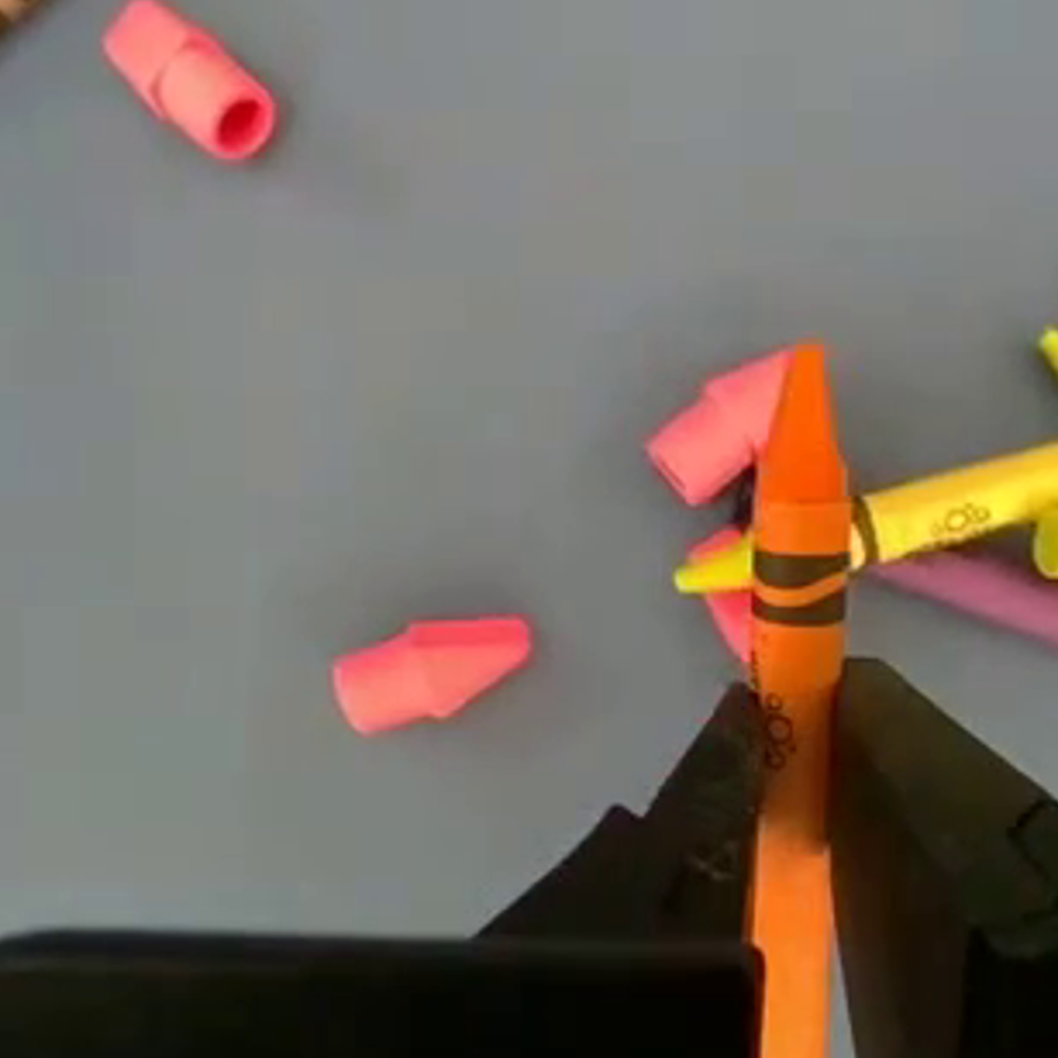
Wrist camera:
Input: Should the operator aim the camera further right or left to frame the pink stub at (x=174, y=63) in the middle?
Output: Left
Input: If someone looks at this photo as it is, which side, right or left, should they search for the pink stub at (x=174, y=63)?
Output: Left
